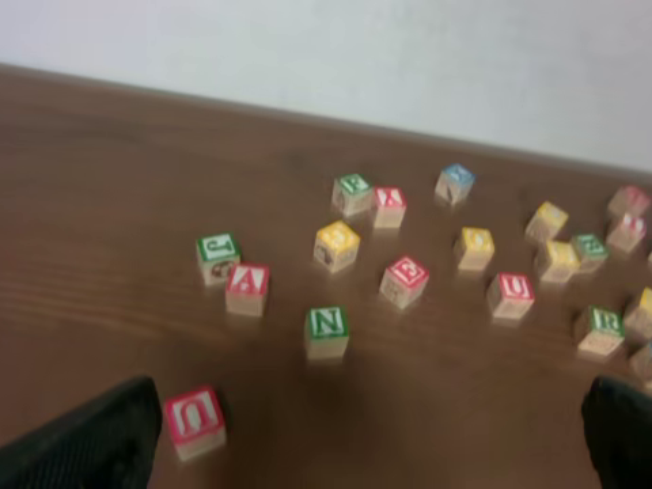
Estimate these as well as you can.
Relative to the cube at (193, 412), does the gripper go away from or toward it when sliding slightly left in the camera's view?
toward
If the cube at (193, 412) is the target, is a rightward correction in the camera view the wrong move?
yes
